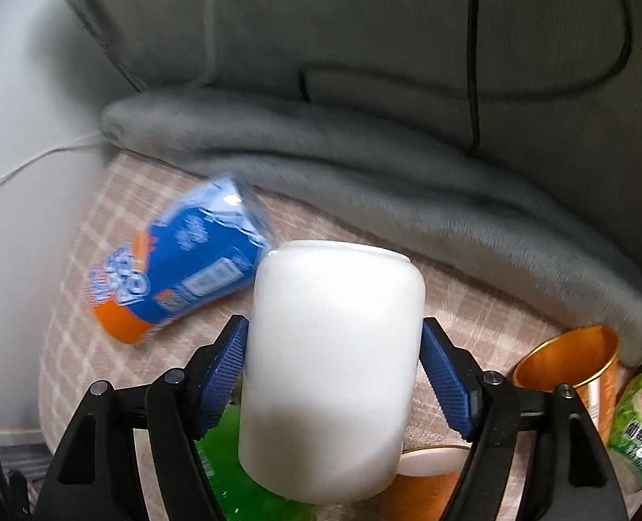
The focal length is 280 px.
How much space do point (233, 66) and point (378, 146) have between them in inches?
4.74

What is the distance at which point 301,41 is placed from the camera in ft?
0.371

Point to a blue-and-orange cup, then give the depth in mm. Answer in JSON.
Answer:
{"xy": [174, 274], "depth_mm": 115}

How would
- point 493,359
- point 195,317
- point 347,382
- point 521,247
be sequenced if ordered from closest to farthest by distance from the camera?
point 347,382, point 521,247, point 493,359, point 195,317

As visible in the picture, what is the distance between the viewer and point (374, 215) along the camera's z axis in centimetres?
14.8

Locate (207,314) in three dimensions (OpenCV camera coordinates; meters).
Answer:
(-0.072, 0.034, 0.165)

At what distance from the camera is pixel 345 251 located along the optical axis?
0.313 feet

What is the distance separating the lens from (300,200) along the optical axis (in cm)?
17.2

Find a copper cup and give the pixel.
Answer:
[570, 365]

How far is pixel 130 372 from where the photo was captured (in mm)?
165

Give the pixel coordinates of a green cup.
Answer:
[256,502]

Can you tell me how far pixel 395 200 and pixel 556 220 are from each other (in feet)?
0.289

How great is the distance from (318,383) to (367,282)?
37mm

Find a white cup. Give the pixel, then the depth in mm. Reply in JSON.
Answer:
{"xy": [331, 348], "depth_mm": 88}

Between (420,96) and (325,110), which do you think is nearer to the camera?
(420,96)

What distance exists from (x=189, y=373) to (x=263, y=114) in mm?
139

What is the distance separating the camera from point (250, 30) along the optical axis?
116 mm

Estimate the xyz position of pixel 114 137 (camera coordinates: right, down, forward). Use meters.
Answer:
(-0.206, -0.117, 0.202)

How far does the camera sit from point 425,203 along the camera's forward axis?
130 mm

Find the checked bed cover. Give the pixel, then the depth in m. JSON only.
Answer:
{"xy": [465, 297], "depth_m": 0.147}

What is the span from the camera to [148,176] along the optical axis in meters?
0.207

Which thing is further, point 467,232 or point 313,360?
point 467,232
